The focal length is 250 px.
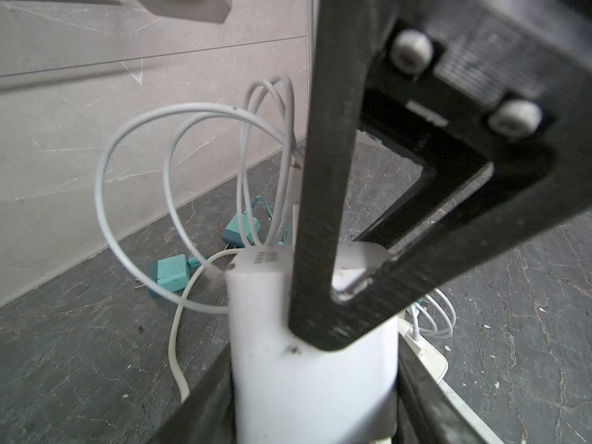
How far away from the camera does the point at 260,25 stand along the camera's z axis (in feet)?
1.693

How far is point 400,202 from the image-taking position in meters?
0.098

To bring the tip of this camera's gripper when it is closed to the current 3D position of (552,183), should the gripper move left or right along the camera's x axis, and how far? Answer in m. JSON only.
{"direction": "right", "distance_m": 0.036}

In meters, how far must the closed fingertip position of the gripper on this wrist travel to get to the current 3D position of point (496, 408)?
0.240

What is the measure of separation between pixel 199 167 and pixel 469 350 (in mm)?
521

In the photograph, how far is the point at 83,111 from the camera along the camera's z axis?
36.5 cm

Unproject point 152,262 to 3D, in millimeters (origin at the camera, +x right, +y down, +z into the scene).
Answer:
(-206, 54, 388)

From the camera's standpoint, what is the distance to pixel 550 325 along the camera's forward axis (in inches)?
10.39

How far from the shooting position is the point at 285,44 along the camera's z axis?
584mm

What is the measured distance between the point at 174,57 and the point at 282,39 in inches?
10.63

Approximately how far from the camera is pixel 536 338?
255 millimetres

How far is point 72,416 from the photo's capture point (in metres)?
0.254

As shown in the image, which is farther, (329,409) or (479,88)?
(329,409)

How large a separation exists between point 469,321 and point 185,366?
0.316m

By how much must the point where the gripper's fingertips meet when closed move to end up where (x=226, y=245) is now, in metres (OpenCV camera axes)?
(-0.114, -0.013, 0.307)

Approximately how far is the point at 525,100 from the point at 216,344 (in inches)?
12.38

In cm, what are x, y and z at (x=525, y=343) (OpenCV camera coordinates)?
(25.1, 12.3, 25.3)

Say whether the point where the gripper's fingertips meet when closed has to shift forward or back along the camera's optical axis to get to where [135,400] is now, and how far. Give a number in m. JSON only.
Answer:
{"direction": "forward", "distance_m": 0.161}

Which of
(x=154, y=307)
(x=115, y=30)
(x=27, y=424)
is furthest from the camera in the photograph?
(x=115, y=30)

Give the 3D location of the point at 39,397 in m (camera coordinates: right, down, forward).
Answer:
(-0.239, 0.155, 0.268)

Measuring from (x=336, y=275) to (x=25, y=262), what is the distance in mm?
489

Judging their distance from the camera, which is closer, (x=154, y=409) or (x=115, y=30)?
(x=154, y=409)

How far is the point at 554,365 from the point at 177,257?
0.447 m

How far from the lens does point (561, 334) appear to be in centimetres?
25.6

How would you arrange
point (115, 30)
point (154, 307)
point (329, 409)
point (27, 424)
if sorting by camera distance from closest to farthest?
point (329, 409), point (27, 424), point (154, 307), point (115, 30)

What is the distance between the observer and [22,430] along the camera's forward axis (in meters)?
0.250

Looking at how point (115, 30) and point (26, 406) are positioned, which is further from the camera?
point (115, 30)
